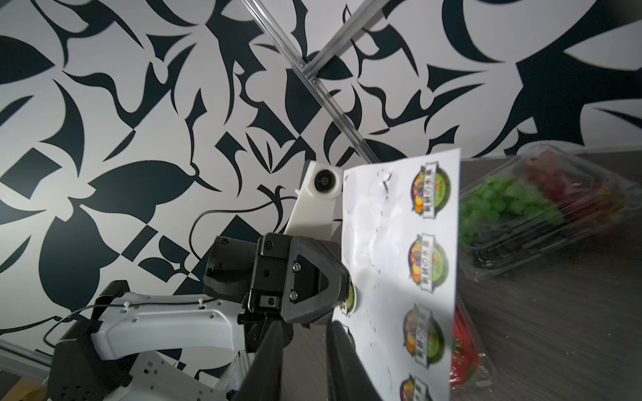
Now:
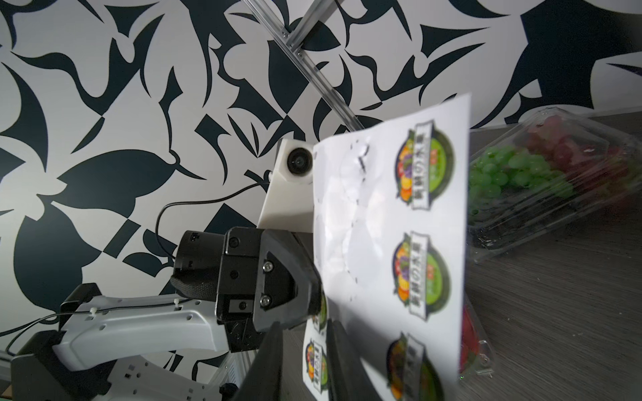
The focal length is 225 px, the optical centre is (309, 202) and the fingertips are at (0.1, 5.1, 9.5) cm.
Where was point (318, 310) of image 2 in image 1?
[346, 297]
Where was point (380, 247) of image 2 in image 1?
[399, 245]
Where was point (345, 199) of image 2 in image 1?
[372, 211]
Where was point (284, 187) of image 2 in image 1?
[309, 201]
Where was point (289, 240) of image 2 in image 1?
[317, 245]
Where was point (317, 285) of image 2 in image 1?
[346, 277]
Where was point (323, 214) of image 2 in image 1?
[353, 222]
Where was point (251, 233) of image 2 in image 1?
[282, 239]
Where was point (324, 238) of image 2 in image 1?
[353, 240]
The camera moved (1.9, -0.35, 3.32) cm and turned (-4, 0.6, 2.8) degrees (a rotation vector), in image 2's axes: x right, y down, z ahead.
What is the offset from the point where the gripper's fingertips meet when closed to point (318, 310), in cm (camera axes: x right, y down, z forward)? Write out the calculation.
In image 1: (346, 297)
Lens distortion: small
Corrected for the turn = (346, 297) rotated by (4, -0.6, -2.8) degrees = (347, 277)
Parallax in y = 277 - 310 = -33 px
Pixels from centre = 277 - 202 = 75 px
Depth = (focal length × move down - pixels from centre × move ahead) / parallax = (225 × (-0.35) - 75 × 3.32) / (-33) = (-78.75 - 249) / (-33) = -327.75 / (-33) = 9.9 cm
Right of the camera ≈ 0.4 cm
Down from the camera ≈ 4.5 cm
Offset = (right, down, depth) - fingertips = (0.4, 4.5, 9.9) - (0.1, 5.1, 9.5) = (0.3, -0.6, 0.4) cm
Is that point where the fingertips would close? maybe
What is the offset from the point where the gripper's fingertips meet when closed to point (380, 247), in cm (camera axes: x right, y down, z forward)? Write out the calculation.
In image 1: (399, 245)
Lens distortion: small
Corrected for the turn = (399, 245) rotated by (4, -0.6, -2.8) degrees = (397, 224)
Parallax in y = 224 - 247 = -23 px
Pixels from centre = 224 - 202 = 22 px
Depth = (focal length × move down - pixels from centre × move ahead) / parallax = (225 × (-0.35) - 22 × 3.32) / (-23) = (-78.75 - 73.04) / (-23) = -151.79 / (-23) = 6.6 cm
Right of the camera = (x - centre x) × depth / focal length = (380 - 309) × 6.6 / 225 = 2.1 cm
Down from the camera = (y - centre y) × depth / focal length = (247 - 202) × 6.6 / 225 = 1.3 cm
Offset = (right, down, depth) - fingertips = (2.1, 1.3, 6.6) - (0.1, 5.1, 9.5) = (2.0, -3.8, -2.9) cm
Is that point where the fingertips would close? no
